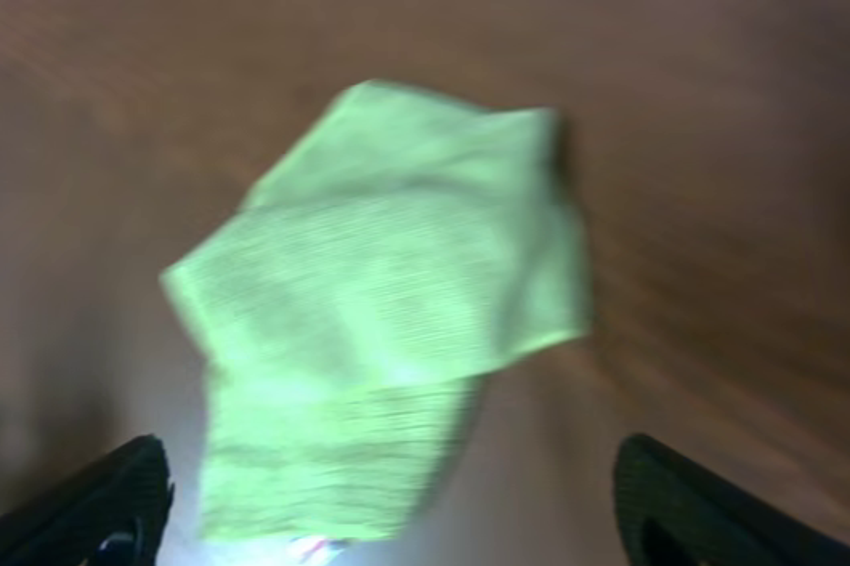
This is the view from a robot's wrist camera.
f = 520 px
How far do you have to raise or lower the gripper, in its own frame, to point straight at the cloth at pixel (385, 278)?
down: 0.027 m

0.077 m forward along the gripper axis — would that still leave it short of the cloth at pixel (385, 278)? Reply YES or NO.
YES

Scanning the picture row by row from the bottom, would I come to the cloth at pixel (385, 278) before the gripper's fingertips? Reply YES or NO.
NO

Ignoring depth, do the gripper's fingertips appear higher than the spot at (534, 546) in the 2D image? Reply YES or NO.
YES

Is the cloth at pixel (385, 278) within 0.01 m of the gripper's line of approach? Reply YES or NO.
NO

